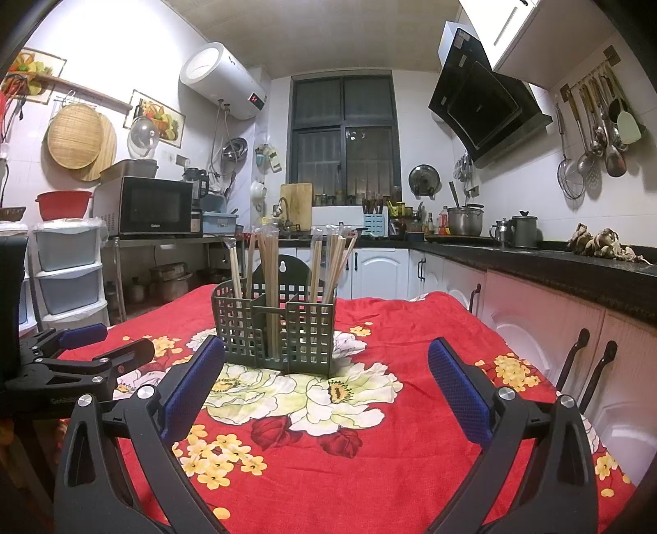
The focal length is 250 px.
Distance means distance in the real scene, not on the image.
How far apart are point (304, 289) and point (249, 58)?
2.89 metres

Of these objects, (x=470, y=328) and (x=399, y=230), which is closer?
(x=470, y=328)

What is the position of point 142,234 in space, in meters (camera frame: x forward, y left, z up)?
(0.920, 0.841, 0.161)

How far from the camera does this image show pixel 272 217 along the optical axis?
238.2cm

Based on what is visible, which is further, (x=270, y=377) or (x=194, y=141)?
(x=194, y=141)

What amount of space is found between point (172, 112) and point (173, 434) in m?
2.10

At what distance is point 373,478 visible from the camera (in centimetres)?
15.1

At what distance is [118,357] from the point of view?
0.11m

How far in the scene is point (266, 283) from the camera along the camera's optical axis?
38.9cm

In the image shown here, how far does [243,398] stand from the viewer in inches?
10.33

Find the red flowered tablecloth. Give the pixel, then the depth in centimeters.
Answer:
(389,452), 18.1 centimeters

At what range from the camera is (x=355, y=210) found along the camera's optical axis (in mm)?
2345

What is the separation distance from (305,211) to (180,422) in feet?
7.95

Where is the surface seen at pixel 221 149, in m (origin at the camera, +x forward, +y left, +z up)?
(2.016, 0.978, 1.119)

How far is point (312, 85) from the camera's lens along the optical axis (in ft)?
7.86

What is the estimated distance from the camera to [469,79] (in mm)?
891

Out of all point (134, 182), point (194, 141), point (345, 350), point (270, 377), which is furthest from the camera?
point (194, 141)

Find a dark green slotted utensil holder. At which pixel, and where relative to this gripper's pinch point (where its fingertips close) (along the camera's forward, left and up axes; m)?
(274, 333), offset (0.217, 0.074, -0.055)

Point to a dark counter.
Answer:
(555, 263)

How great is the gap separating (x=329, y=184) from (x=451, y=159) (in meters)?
1.26
